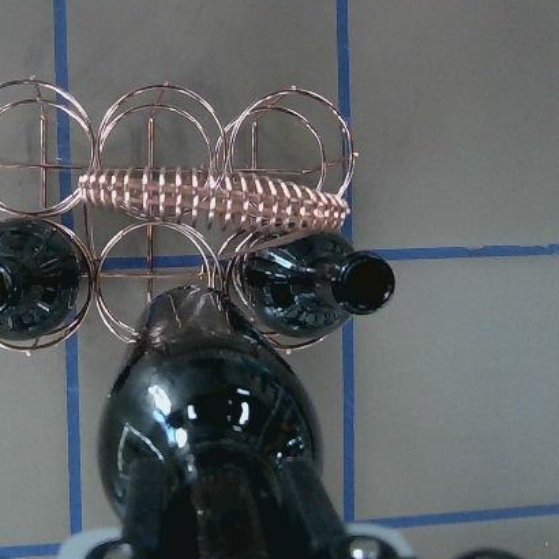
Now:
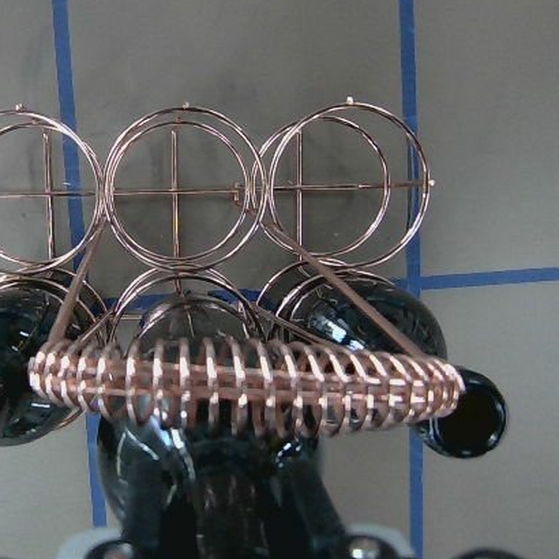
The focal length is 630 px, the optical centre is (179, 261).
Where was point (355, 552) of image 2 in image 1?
on the gripper
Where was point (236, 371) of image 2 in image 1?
[211, 185]
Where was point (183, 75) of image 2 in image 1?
[160, 73]
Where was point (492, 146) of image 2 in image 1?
[411, 144]
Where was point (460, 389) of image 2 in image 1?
[349, 210]
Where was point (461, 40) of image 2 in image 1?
[386, 57]
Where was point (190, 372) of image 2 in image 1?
[182, 183]
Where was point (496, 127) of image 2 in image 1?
[414, 128]
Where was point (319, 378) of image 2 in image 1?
[261, 190]
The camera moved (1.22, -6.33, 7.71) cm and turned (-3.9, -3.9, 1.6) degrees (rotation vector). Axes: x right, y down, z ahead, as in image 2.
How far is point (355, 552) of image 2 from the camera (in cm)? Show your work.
Same point in image 1: it moves with the camera, so can't triangulate
Depth ≈ 11.1 cm
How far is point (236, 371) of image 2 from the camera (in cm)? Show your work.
Same point in image 1: (211, 185)
Lens distortion: small
Corrected for the turn = (211, 185) rotated by (3.9, 3.9, -1.6) degrees = (252, 139)
Shift in y = 139 - 371 = -232 px
Pixels from centre = 139 - 261 = -122 px
Depth = (focal length · move down - pixels from centre · move ahead) / shift = (630 · (-6.33) - (-122) · 7.71) / (-232) = (-3987.9 - (-940.62)) / (-232) = -3047.28 / (-232) = 13.1 cm
